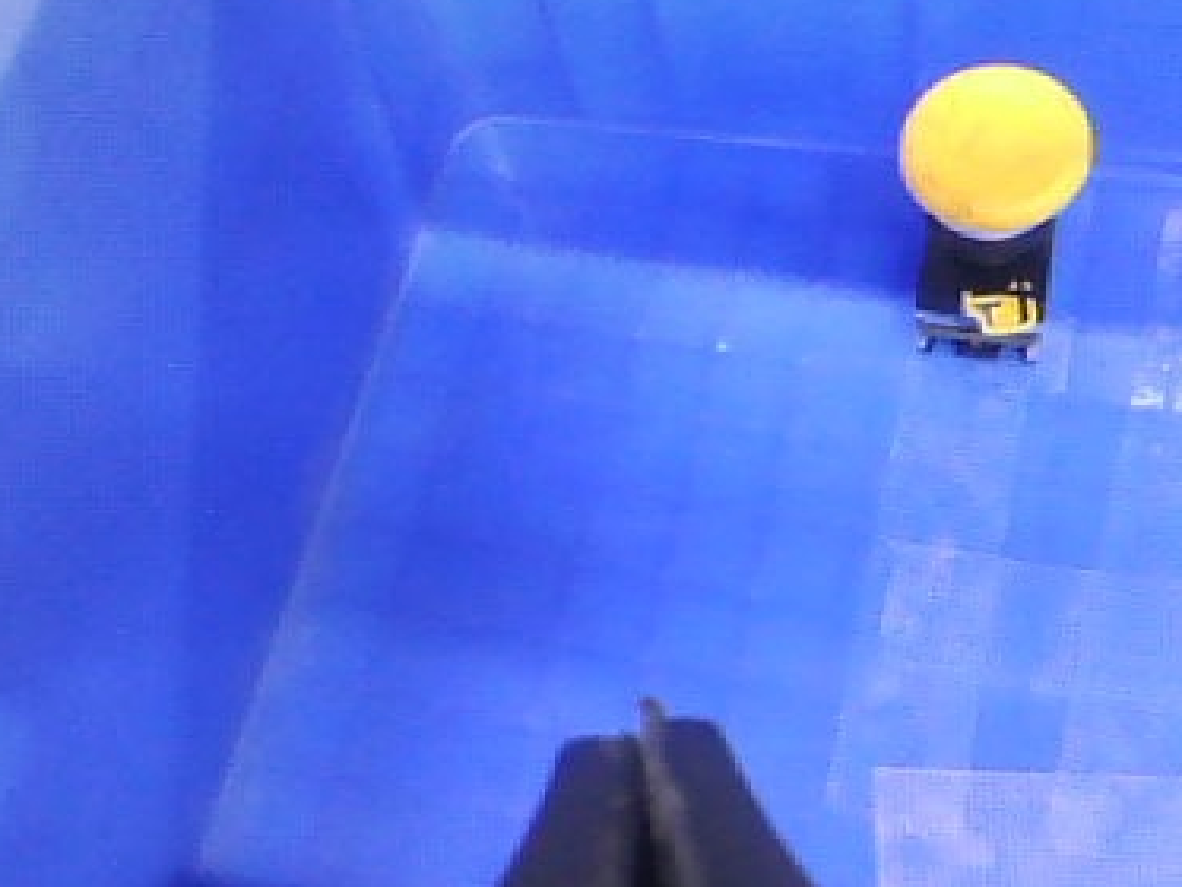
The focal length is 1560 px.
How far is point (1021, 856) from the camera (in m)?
0.340
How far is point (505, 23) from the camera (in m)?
0.399
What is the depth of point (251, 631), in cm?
37.2
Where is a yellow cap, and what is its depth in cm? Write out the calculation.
Pixel: (999, 140)
Edges: (910, 191), (1083, 104)
Size in the image = √((1083 − 910)² + (191 − 104)²) = 194 px
Physical size ≈ 3.9 cm
Depth = focal length × physical size ÷ size in the image = 1560 × 3.9 ÷ 194 = 31.4 cm
